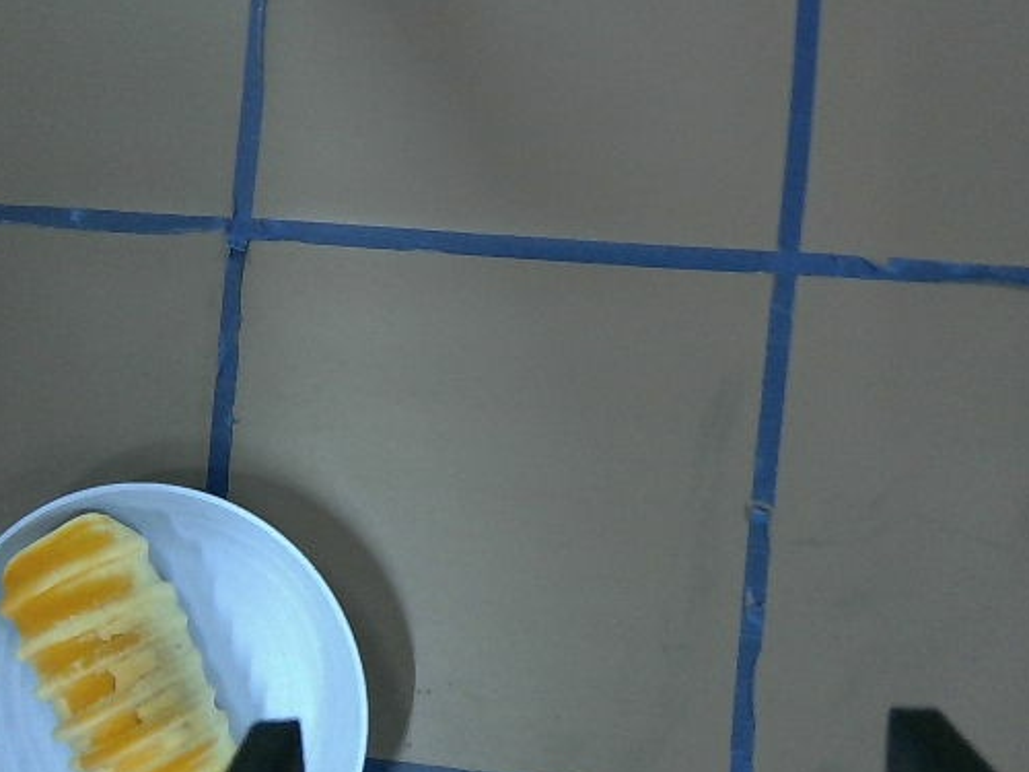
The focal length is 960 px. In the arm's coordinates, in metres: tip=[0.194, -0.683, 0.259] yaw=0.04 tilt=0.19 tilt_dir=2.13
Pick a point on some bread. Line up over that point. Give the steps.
Bread: pixel (110, 647)
Going straight down, the gripper lands at: (607, 552)
Offset right in the picture ≈ -0.206 m
Offset up in the picture ≈ -0.031 m
Picture right, in the arm's axes = (cos(yaw), sin(yaw)) = (cos(0.04), sin(0.04)) = (0.999, 0.040)
Picture up, in the arm's axes = (-sin(yaw), cos(yaw)) = (-0.040, 0.999)
Move = offset right × picture right + offset up × picture up = -0.206 × (0.999, 0.040) + (-0.031) × (-0.040, 0.999) = (-0.205, -0.039) m
Goal = tip + move = (0.194, -0.683) + (-0.205, -0.039) = (-0.011, -0.722) m
Length of the move = √((-0.205)² + (-0.039)²) = 0.209 m
Lined up before the move (within 0.02 m)? 0.209 ≥ 0.02, so no
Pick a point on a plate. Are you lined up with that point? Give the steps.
Plate: pixel (270, 626)
Going straight down, the gripper lands at: (607, 552)
Offset right in the picture ≈ -0.152 m
Offset up in the picture ≈ -0.031 m
Picture right, in the arm's axes = (cos(yaw), sin(yaw)) = (cos(0.04), sin(0.04)) = (0.999, 0.040)
Picture up, in the arm's axes = (-sin(yaw), cos(yaw)) = (-0.040, 0.999)
Move = offset right × picture right + offset up × picture up = -0.152 × (0.999, 0.040) + (-0.031) × (-0.040, 0.999) = (-0.151, -0.037) m
Goal = tip + move = (0.194, -0.683) + (-0.151, -0.037) = (0.043, -0.720) m
Length of the move = √((-0.151)² + (-0.037)²) = 0.155 m
Lined up (within 0.02 m)? 0.155 ≥ 0.02, so no
